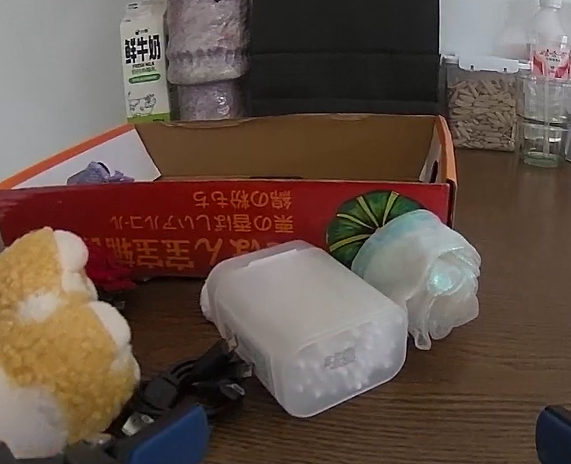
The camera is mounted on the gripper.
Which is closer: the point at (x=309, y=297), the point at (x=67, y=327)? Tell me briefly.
Closer: the point at (x=67, y=327)
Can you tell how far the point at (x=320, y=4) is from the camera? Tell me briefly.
Close to 634 millimetres.
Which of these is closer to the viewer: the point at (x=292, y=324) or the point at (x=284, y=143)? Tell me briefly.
The nearer one is the point at (x=292, y=324).
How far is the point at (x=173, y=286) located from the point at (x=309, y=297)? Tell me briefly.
roughly 137 millimetres
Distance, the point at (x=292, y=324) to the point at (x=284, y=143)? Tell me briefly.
Just about 332 millimetres.
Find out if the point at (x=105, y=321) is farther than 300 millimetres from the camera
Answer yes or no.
No
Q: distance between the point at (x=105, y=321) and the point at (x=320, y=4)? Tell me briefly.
That's roughly 568 millimetres.
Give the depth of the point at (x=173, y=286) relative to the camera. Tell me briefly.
About 328 millimetres from the camera.
